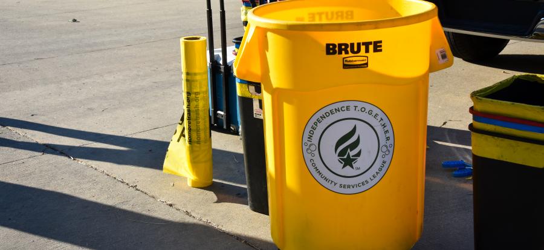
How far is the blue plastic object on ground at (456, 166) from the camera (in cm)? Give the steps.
Edge pixels: (442, 167), (471, 166)
True size ≈ 20.0 cm
Size in pixels = √((471 - 442)² + (167 - 166)²) = 29 px
Focal length ≈ 660 px
Distance from the camera = focal length × true size / size in pixels = 660 × 20.0 / 29 = 455.2 cm
